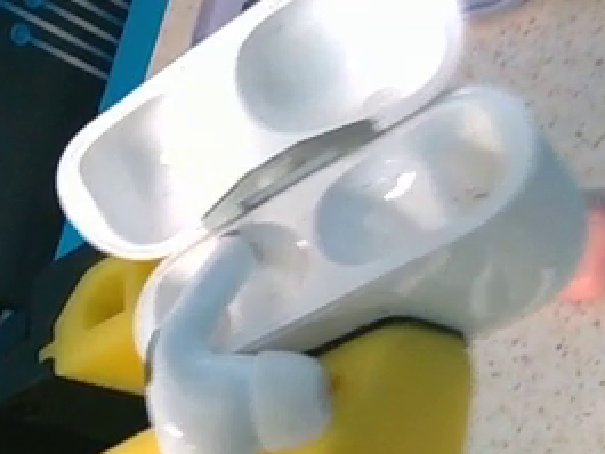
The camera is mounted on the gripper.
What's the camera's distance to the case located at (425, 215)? 11.1 centimetres
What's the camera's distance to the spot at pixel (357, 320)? 11.5 centimetres
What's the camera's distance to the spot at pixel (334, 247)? 11.5 centimetres
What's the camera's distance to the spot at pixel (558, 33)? 49.1 centimetres
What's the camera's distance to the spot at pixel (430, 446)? 12.0 centimetres
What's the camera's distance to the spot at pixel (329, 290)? 11.2 centimetres
